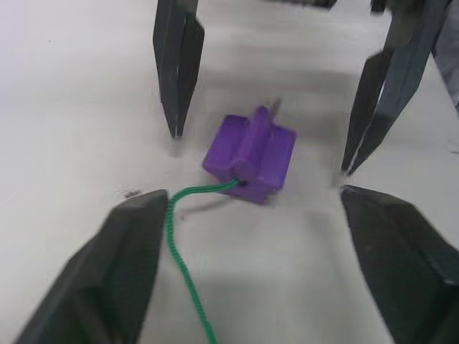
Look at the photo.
How broad is the purple block at (251, 150)? Answer in centimetres.
I'd put it at 3.2 cm.
please estimate depth for the purple block at (251, 150)
Answer in centimetres.
The depth is 10.1 cm.
